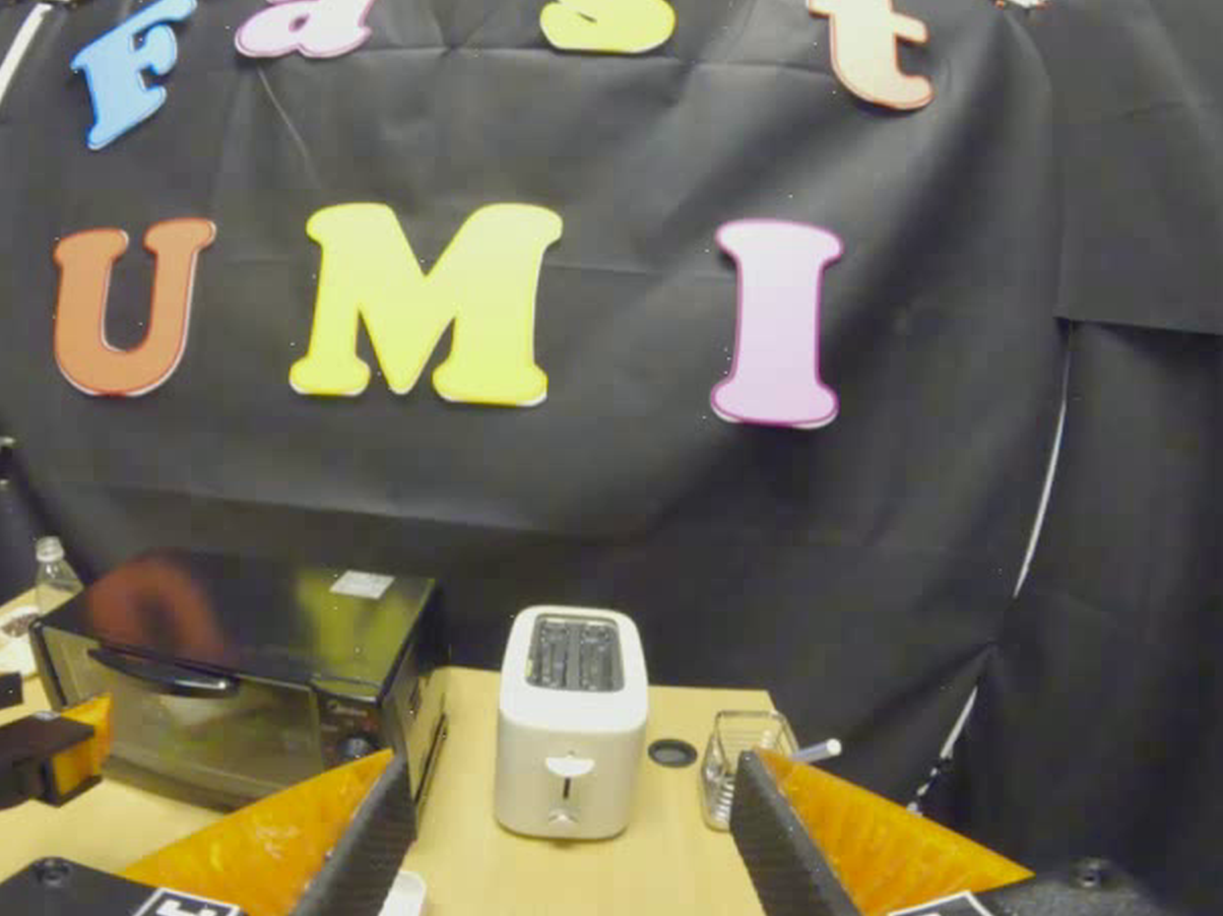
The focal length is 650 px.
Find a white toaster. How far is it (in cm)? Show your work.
Pixel: (571, 713)
Opposite edges: (497, 719), (646, 726)
Apparent size = √((646 - 497)² + (726 - 719)²) = 149 px
True size ≈ 11.9 cm
Depth = focal length × true size / apparent size = 650 × 11.9 / 149 = 51.9 cm
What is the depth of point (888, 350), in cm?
75.8
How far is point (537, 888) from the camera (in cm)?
45.8
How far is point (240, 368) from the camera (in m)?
0.836
